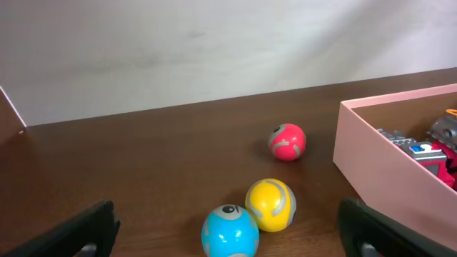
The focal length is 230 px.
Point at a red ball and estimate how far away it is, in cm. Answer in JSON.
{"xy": [288, 138], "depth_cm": 34.9}
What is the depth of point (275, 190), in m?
0.253
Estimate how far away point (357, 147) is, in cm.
27.8
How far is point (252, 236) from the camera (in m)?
0.222
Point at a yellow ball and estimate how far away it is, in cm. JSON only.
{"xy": [270, 197], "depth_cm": 24.9}
